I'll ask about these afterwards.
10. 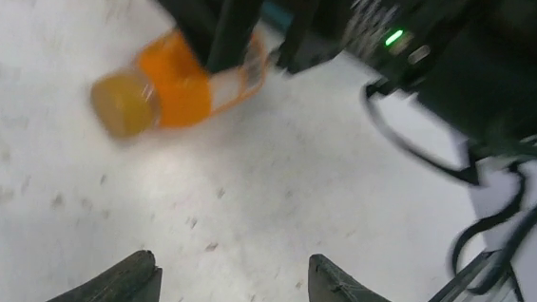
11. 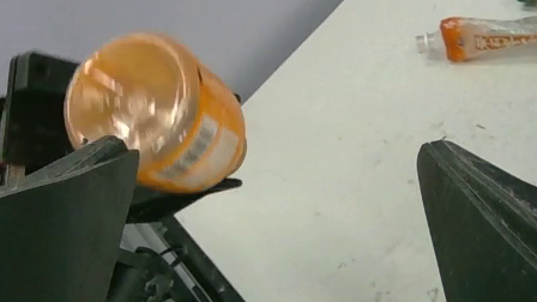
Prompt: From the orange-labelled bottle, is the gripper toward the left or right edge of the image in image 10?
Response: right

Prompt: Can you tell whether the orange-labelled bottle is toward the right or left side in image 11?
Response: left

